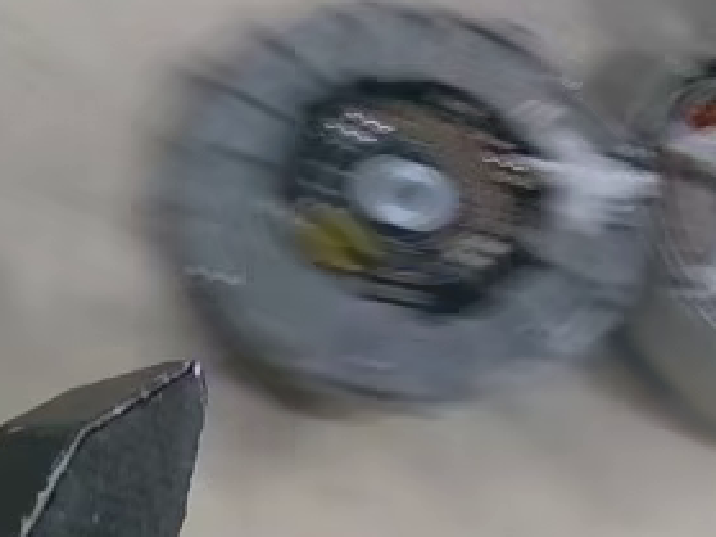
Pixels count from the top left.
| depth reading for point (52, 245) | 18 cm |
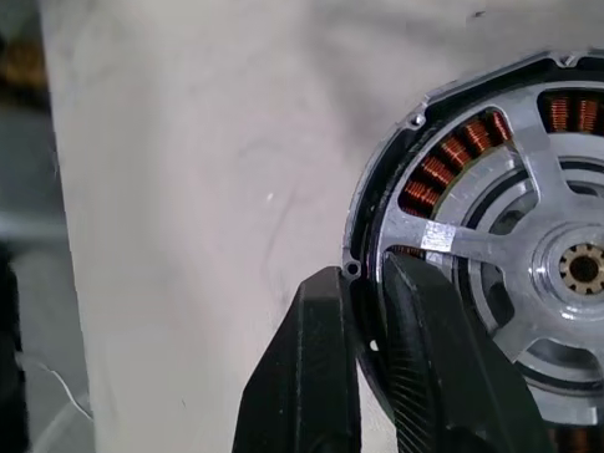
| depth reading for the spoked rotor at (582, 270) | 9 cm |
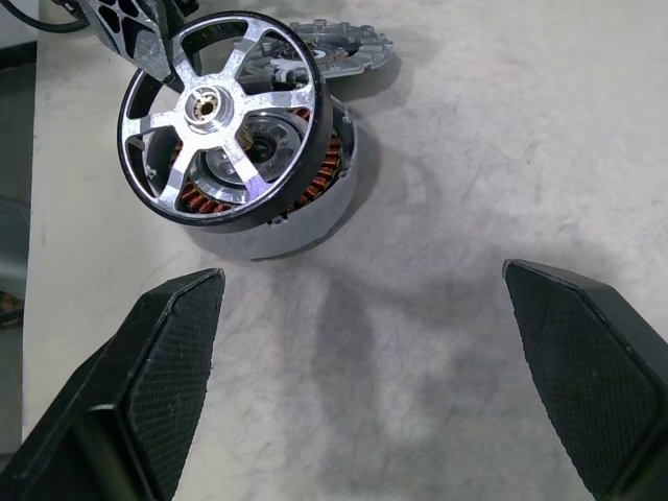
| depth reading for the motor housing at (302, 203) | 16 cm |
